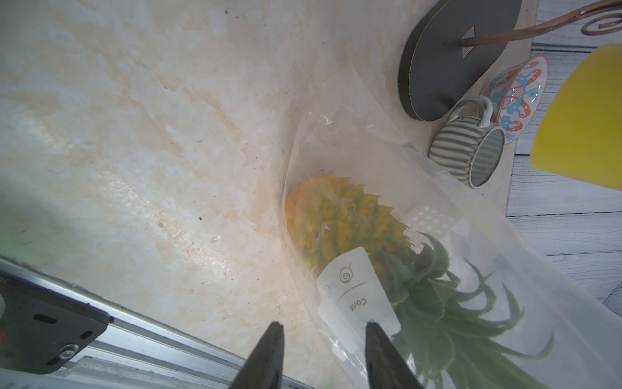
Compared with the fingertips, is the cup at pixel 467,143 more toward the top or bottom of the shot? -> top
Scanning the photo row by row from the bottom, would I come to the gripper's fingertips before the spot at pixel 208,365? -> no
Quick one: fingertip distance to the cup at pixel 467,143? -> 0.329 meters
